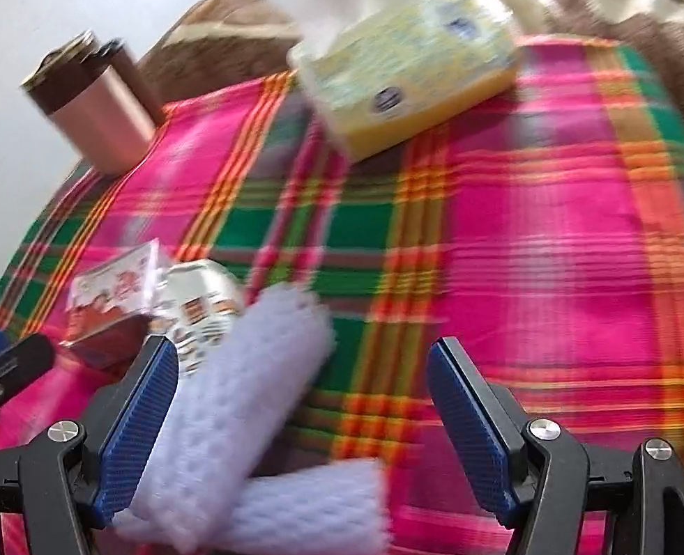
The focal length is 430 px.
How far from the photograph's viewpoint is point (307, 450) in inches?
6.69

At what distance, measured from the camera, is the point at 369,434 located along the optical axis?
165mm

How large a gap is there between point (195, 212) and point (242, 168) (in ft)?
0.152

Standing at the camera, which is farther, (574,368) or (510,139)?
(510,139)

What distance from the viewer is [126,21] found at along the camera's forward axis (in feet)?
3.836

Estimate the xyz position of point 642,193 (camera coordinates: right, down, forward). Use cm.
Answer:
(15.3, -3.7, 17.5)

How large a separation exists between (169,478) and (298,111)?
27.6 cm

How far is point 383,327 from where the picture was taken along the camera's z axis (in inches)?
7.51

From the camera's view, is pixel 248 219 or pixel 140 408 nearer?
pixel 140 408

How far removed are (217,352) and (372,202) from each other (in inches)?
4.98

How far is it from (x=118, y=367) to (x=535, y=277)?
230 mm

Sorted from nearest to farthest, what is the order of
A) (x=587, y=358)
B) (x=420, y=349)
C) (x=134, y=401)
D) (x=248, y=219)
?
(x=134, y=401), (x=587, y=358), (x=420, y=349), (x=248, y=219)

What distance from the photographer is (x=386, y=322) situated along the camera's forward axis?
191 millimetres

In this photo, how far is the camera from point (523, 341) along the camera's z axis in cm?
16.4

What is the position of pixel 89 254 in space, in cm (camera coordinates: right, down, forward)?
(-20.4, -1.5, 30.6)

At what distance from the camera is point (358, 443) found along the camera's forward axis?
0.164 m

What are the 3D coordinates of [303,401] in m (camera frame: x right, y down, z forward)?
(-0.016, 0.055, 0.183)

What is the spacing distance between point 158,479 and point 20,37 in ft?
4.511

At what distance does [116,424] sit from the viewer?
0.077 meters

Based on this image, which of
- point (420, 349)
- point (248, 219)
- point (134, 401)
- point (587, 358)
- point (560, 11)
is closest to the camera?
point (134, 401)

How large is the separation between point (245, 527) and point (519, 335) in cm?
12.7

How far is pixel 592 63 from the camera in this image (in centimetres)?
23.8

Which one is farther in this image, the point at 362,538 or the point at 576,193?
the point at 576,193
